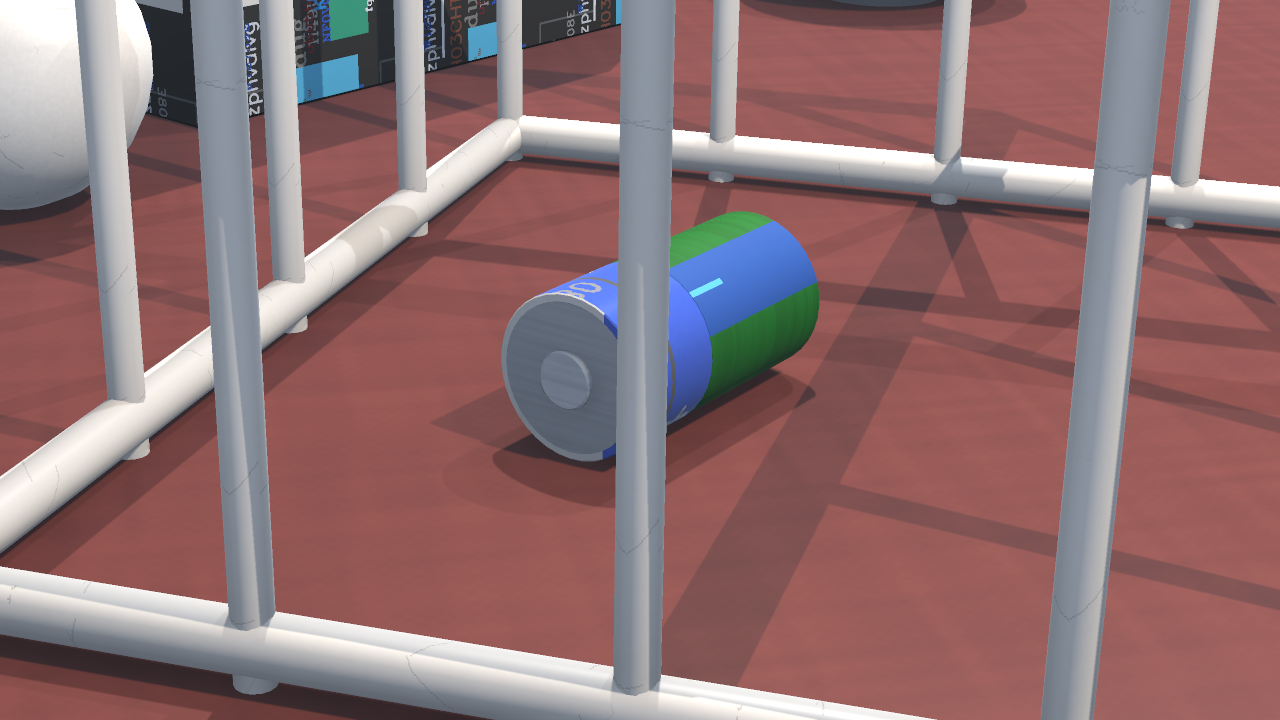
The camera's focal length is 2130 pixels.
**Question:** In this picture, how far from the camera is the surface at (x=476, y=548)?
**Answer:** approx. 290 mm

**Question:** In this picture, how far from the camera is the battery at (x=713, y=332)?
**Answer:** approx. 319 mm

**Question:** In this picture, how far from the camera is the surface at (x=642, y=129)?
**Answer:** approx. 214 mm

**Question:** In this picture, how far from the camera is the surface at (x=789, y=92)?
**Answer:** approx. 522 mm

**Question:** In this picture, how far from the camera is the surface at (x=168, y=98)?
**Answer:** approx. 486 mm

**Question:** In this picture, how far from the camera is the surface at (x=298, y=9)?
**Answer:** approx. 495 mm

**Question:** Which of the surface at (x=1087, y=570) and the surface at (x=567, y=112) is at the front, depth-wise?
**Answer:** the surface at (x=1087, y=570)

